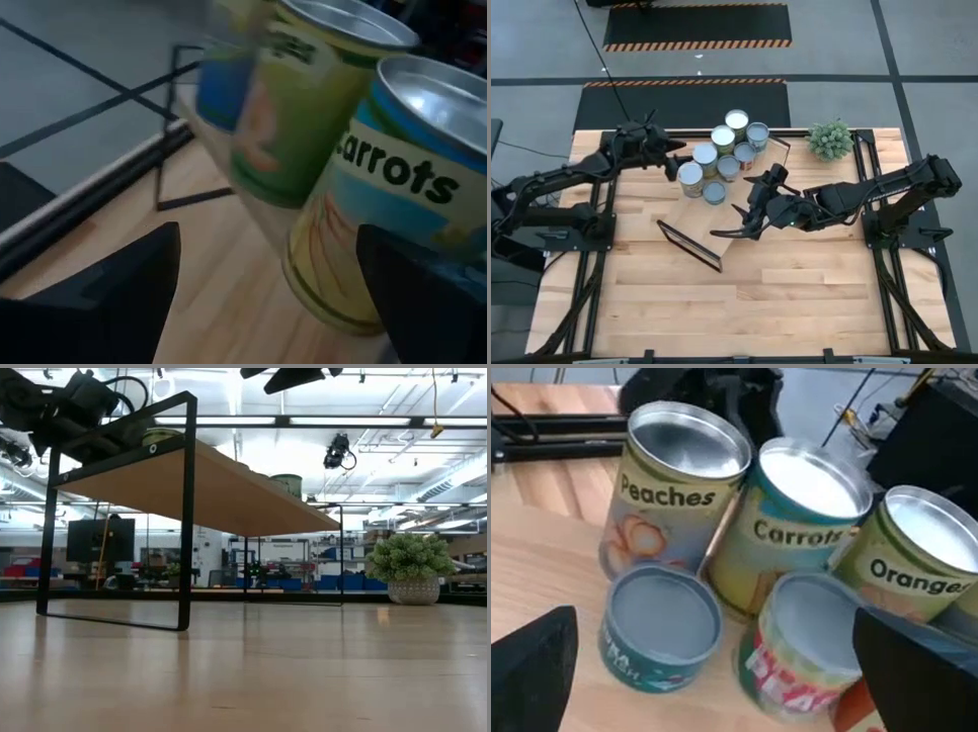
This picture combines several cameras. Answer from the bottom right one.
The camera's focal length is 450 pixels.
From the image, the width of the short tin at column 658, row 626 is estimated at 60 millimeters.
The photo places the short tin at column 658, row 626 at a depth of 234 millimeters.
